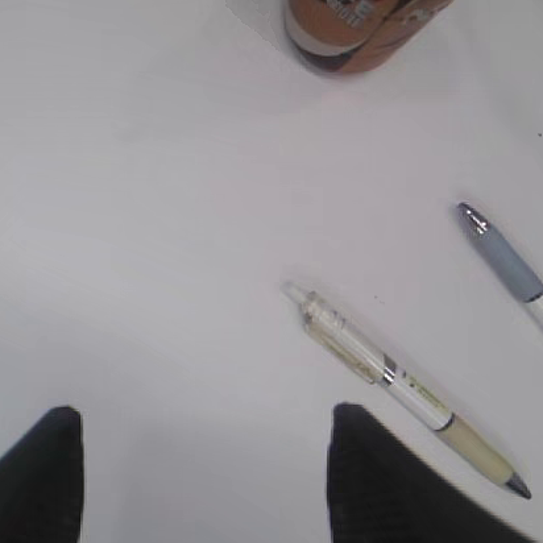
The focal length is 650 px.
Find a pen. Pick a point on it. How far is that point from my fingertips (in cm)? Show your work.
Where the fingertips would meet: at (208, 452), depth ≈ 12.0 cm
Pen: at (324, 323), depth ≈ 28.5 cm
Ahead = object depth − fingertip depth = 28.5 − 12.0 = 16.5 cm
Right of the fingertips ≈ 5.4 cm
Down from the fingertips ≈ -1.3 cm
Straight-line distance = √(ahead² + right² + down²) = √(16.5² + 5.4² + (-1.3)²) = 17.4 cm
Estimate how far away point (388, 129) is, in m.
0.305
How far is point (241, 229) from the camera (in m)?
0.291
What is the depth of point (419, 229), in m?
0.304
